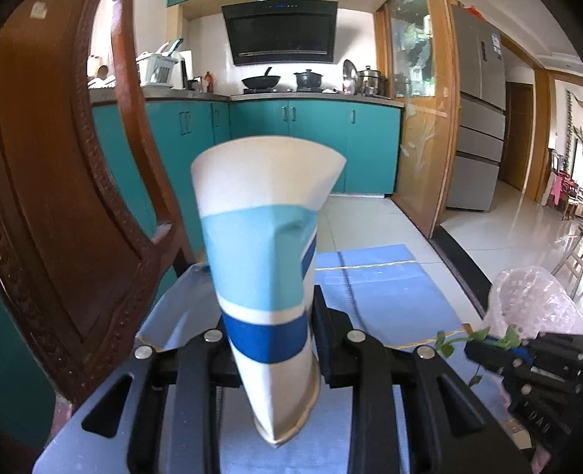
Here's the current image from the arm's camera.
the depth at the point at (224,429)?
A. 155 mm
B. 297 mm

A

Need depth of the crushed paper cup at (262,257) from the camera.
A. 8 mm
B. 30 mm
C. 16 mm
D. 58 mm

D

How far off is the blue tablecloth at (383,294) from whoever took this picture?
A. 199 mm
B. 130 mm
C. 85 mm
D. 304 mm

D

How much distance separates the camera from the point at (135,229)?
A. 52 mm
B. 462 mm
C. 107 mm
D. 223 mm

D

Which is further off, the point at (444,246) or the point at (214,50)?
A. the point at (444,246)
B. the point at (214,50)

B

